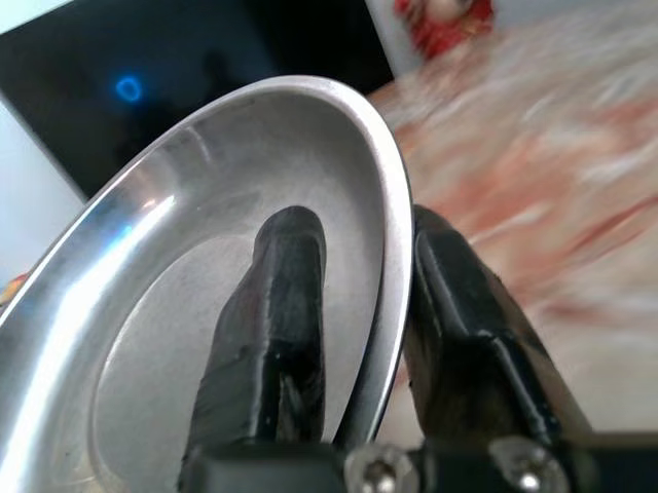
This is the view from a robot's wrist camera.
Report the point-to-point distance between the spot at <337, 304> and the spot at <602, 306>. Use mm. Roughly is fine. Number only.
Answer: 154
How far off is the spot at <355, 420> from whoever took this picture, in mm? Roughly is fine. Number only.
Answer: 66
What's the distance from my viewpoint to the spot at <271, 176>, in mm? Roughly is fine. Number only.
Answer: 166
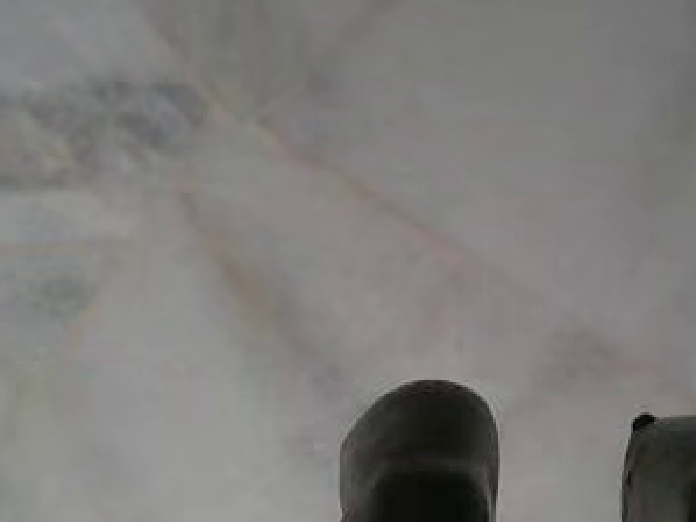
Report the point-to-point distance between the spot at <452, 50> and the spot at <350, 82>. Use mm. Roughly is fine. Number only.
Answer: 76
How far off is the spot at <94, 78> from whoever took this picture, in mm? Roughly is fine. Number only.
Answer: 739
What's the distance from my viewpoint to the spot at <38, 180>, in mm? Roughly is fine. Number only.
Answer: 741
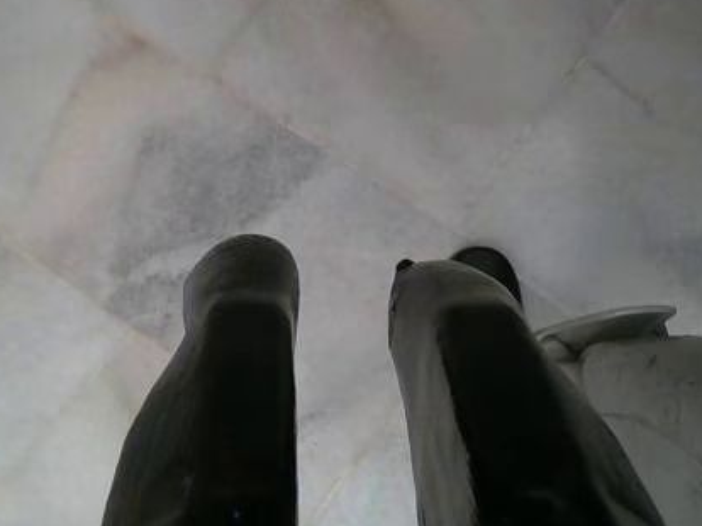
Report the point-to-point distance between the spot at <7, 97> and the spot at <163, 257>. Use mm. Roughly is fine. Number only.
Answer: 237
How far off is the spot at <412, 216> from whoever took this picture, in mm? Roughly is fine. Number only.
Answer: 635
What's the distance from my viewpoint to the spot at <7, 97>, in mm? Roughly is fine. Number only.
Answer: 661
